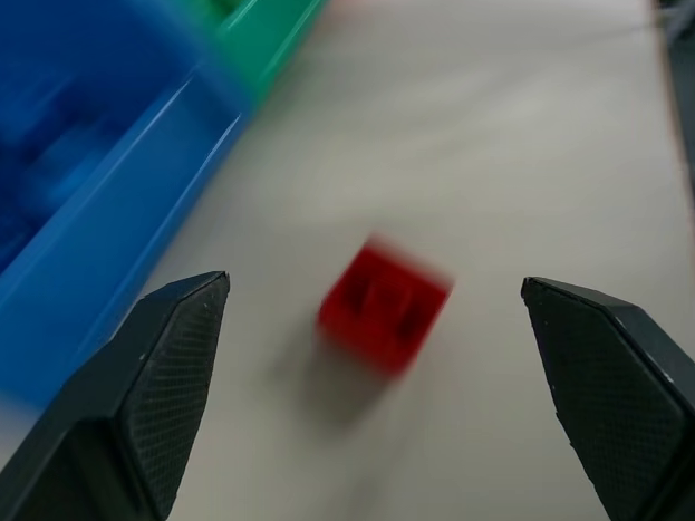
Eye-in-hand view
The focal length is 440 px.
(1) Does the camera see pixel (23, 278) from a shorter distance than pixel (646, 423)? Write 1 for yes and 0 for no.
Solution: 0
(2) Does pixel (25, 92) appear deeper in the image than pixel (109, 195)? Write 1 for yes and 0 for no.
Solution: 1
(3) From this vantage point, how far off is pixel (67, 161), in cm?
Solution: 17.4 centimeters
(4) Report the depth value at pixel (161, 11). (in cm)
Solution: 13.5 centimeters
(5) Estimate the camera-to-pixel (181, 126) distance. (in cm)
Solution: 14.4 centimeters
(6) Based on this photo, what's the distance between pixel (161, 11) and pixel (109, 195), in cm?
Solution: 6.0 centimeters
